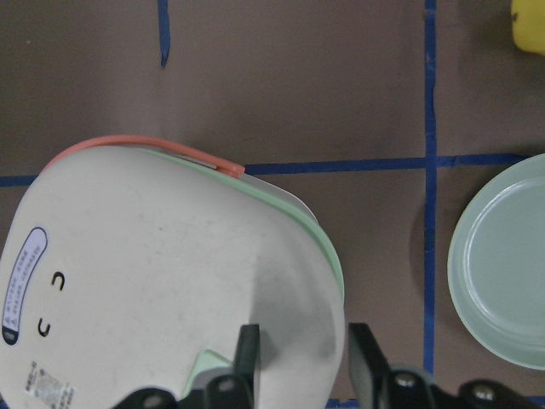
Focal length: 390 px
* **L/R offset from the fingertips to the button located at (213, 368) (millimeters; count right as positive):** -39
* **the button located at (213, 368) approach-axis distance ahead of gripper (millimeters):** 11
